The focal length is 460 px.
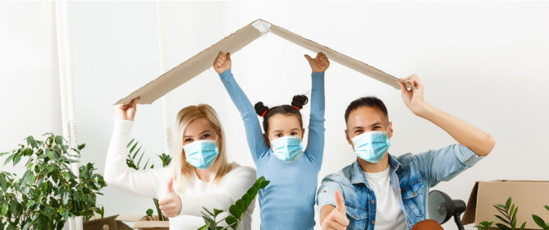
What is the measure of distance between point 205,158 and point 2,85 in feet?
4.11

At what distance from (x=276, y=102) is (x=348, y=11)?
674 millimetres

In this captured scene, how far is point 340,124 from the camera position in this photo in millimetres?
2428

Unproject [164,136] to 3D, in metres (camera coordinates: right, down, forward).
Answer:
(-0.68, 0.13, 2.87)

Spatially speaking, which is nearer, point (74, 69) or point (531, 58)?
point (531, 58)

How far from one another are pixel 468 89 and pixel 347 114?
0.59m

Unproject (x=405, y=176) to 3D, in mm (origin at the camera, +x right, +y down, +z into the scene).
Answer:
(484, 226, 1713)

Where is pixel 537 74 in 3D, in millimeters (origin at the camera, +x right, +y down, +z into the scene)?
(1024, -158, 1806)

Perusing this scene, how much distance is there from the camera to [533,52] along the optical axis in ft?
5.94

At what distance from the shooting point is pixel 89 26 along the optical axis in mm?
2508

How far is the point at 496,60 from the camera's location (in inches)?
74.8

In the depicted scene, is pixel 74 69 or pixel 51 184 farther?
pixel 74 69

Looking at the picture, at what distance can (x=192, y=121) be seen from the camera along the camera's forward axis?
179cm

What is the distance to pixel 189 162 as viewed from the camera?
1.75 meters

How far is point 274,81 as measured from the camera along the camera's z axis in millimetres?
2719

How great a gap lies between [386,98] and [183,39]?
1.45 metres

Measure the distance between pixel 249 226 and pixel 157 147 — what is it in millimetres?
1197

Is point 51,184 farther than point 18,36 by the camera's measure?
No

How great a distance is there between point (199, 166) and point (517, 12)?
1.39m

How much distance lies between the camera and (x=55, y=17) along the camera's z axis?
2.45 metres

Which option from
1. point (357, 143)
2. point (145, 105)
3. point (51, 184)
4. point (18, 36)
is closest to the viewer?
point (357, 143)

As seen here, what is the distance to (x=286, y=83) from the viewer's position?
2.64 meters

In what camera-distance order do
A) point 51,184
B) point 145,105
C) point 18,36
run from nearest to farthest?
point 51,184, point 18,36, point 145,105
